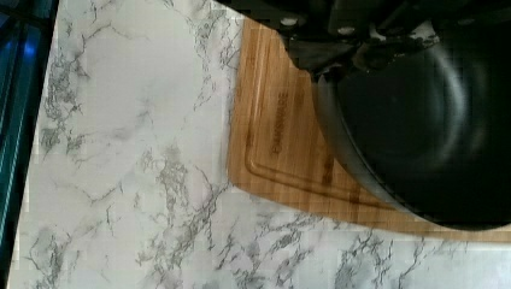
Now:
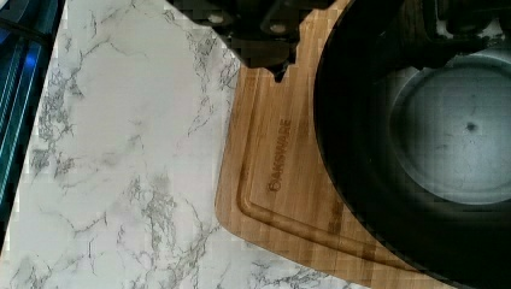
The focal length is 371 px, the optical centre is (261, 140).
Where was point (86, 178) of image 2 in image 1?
[98, 152]
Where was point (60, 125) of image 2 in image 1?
[68, 105]
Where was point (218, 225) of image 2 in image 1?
[227, 186]
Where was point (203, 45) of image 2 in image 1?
[202, 28]
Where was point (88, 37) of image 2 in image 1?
[89, 22]
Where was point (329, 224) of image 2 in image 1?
[322, 177]
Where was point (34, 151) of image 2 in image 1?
[43, 130]
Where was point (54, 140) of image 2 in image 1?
[63, 119]
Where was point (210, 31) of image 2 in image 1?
[208, 16]
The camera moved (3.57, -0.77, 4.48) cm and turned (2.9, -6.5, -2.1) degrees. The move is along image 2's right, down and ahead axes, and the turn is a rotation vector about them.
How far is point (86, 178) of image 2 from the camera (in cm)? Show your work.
In image 1: (98, 152)
Lens distortion: small
Without the rotation = (98, 152) rotated by (-2.9, 6.5, 2.1) degrees = (145, 165)
Parallax in x = 145 - 86 = 59 px
Pixels from centre = 145 - 261 = -116 px
Depth = (focal length * move right - pixels from centre * move ahead) / parallax = (371 * 3.57 - (-116) * 4.48) / 59 = (1324.47 - (-519.68)) / 59 = 1844.15 / 59 = 31.3 cm
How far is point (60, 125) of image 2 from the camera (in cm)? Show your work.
In image 1: (68, 105)
Lens distortion: small
Without the rotation = (68, 105) rotated by (-2.9, 6.5, 2.1) degrees = (120, 119)
Parallax in x = 120 - 60 = 60 px
Pixels from centre = 120 - 261 = -141 px
Depth = (focal length * move right - pixels from centre * move ahead) / parallax = (371 * 3.57 - (-141) * 4.48) / 60 = (1324.47 - (-631.68)) / 60 = 1956.15 / 60 = 32.6 cm
